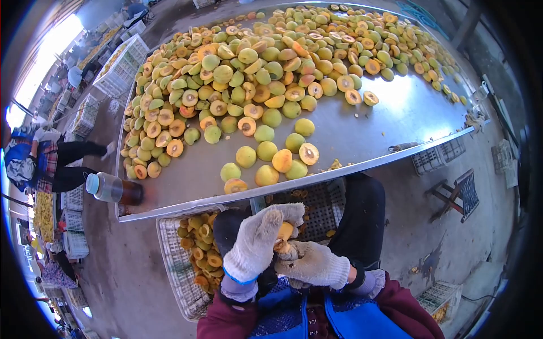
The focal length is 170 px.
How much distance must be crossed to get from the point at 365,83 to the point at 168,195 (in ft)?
2.853

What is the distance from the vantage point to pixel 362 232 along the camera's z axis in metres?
0.383

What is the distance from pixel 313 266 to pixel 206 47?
69.1cm

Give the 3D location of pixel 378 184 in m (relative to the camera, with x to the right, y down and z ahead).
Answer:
(0.315, 0.047, 0.413)

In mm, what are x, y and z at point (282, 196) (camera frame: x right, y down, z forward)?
(86, 150, 902)

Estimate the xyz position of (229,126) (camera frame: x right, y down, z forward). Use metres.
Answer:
(-0.121, -0.138, 0.555)

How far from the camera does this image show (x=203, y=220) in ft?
2.367

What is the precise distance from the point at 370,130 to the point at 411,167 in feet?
2.233

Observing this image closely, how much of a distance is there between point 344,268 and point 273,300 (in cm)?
20.2

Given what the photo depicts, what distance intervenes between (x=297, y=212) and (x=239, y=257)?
108mm

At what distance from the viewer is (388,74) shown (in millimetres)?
536

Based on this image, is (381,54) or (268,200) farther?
(268,200)

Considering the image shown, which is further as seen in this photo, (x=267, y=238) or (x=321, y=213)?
(x=321, y=213)

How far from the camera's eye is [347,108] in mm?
533

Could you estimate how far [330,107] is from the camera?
54.7cm

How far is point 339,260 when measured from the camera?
243 millimetres

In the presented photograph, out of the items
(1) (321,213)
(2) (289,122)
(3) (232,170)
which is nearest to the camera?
(3) (232,170)

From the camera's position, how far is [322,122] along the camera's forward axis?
53.7 centimetres

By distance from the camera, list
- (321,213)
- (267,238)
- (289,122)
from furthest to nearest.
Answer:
1. (321,213)
2. (289,122)
3. (267,238)

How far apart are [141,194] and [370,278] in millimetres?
780

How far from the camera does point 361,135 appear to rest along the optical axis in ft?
1.646

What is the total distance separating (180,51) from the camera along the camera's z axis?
0.706 meters
